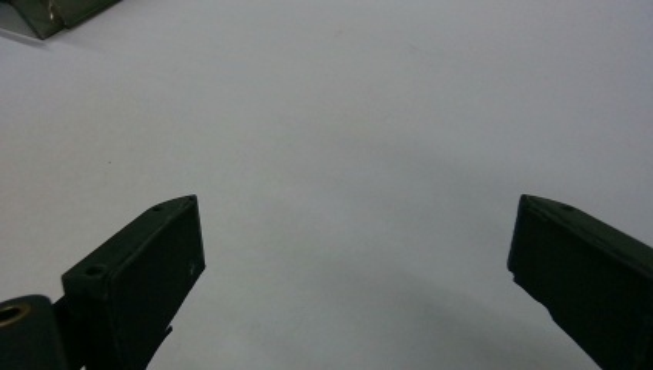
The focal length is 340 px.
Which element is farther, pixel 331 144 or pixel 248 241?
pixel 331 144

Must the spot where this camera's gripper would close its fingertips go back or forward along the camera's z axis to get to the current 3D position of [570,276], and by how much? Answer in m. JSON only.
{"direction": "back", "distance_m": 0.040}

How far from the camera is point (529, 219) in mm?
83

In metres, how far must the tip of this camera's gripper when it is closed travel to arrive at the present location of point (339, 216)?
0.04

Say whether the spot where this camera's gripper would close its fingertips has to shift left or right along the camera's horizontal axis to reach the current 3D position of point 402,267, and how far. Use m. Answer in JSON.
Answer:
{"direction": "right", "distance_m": 0.022}

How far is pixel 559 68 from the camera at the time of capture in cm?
20.5

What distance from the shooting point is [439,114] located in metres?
0.19

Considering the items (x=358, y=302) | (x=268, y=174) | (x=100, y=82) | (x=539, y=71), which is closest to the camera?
(x=358, y=302)

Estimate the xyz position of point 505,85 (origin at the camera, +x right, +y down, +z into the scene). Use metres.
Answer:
(0.108, -0.059, 0.200)

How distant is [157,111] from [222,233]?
0.350 feet

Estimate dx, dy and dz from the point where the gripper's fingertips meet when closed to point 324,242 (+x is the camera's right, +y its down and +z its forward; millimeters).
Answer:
(-10, 19, 34)

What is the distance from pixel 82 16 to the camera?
0.945 ft

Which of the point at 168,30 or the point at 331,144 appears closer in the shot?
the point at 331,144

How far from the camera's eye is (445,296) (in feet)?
0.42

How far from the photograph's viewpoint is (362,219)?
0.15 meters

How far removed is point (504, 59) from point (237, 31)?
7.69 inches

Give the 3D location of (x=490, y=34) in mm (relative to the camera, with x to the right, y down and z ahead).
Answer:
(115, -105, 233)

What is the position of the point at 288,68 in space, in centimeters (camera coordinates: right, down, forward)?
(-2.5, -7.9, 22.7)

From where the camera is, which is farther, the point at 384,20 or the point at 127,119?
the point at 384,20

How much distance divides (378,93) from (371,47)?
0.170 ft

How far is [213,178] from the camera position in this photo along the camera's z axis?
173 mm

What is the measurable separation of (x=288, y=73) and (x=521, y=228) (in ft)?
0.59

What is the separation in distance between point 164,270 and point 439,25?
250 millimetres

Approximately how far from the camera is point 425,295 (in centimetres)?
12.9

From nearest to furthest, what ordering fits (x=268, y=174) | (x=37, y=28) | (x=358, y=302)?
1. (x=358, y=302)
2. (x=268, y=174)
3. (x=37, y=28)

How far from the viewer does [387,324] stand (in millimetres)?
124

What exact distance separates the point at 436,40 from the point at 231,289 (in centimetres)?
20.9
